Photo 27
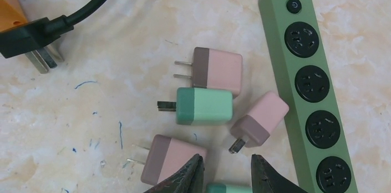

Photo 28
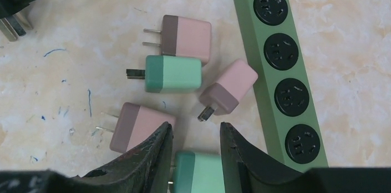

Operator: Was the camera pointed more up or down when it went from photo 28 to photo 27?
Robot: up
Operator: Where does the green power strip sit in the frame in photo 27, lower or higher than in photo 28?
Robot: lower
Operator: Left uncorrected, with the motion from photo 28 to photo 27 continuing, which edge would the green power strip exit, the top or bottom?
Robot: bottom
